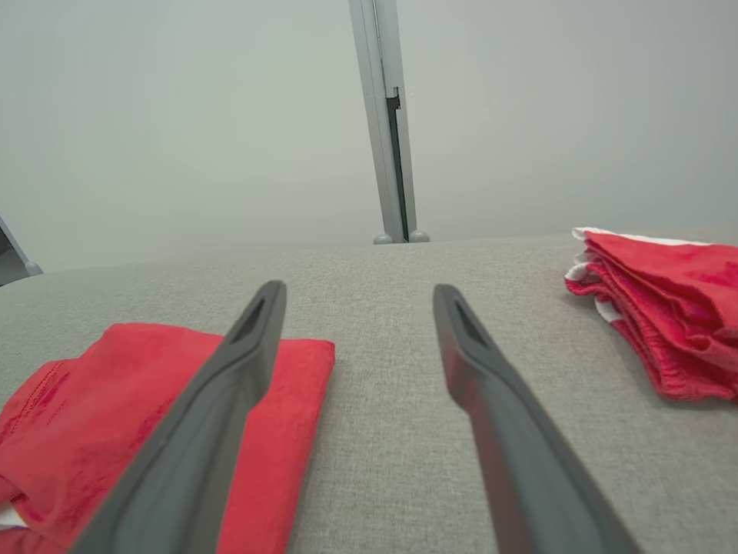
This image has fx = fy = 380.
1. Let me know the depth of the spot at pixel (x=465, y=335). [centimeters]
9 cm or so.
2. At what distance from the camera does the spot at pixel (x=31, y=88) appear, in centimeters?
It's roughly 72 cm from the lens.
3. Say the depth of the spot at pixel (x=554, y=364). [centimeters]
About 24 cm.
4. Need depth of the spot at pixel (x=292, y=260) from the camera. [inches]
Somewhere near 17 in.
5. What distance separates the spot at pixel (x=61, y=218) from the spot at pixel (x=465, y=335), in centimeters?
It comes to 113 cm.
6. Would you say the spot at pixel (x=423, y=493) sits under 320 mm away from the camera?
yes
